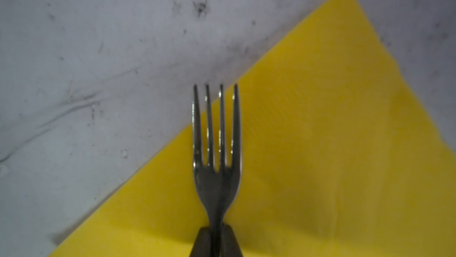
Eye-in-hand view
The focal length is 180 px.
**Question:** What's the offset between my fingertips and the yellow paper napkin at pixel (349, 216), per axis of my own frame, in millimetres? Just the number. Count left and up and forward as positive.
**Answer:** (-66, 15, -2)

